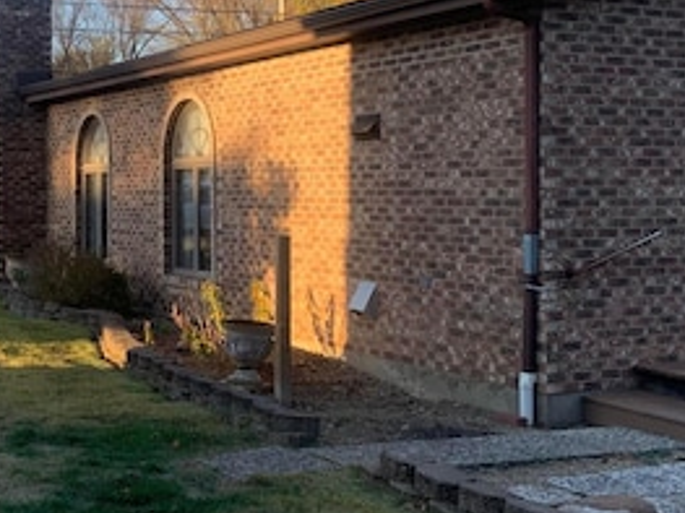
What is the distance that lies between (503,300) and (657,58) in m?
1.92

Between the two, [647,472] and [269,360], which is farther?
[269,360]

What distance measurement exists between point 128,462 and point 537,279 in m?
2.93

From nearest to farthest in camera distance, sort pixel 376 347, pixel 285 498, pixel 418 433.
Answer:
1. pixel 285 498
2. pixel 418 433
3. pixel 376 347

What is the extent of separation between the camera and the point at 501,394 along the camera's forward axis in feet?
28.4

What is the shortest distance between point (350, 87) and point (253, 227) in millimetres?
2131

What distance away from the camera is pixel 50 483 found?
6.50 m

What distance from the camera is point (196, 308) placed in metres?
12.9

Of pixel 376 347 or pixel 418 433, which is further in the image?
pixel 376 347

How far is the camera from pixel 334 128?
416 inches

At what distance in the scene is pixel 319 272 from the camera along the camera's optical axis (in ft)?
35.8

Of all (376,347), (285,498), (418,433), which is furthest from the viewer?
(376,347)

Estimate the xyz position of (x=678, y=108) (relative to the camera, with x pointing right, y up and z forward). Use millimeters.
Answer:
(2244, 1012, 8775)

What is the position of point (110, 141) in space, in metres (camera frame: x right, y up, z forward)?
(-2.83, 1.40, 15.04)

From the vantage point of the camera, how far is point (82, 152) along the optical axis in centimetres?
1614

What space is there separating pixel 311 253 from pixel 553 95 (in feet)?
10.9

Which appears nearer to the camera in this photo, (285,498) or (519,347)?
(285,498)

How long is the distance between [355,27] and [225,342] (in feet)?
8.86

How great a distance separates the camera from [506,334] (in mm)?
8599

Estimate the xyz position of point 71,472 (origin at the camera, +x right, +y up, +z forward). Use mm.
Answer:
(-1472, -1179, 6747)

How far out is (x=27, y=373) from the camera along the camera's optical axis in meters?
9.92

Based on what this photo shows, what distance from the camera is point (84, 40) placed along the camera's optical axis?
41369mm

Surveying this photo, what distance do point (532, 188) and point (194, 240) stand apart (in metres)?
5.75
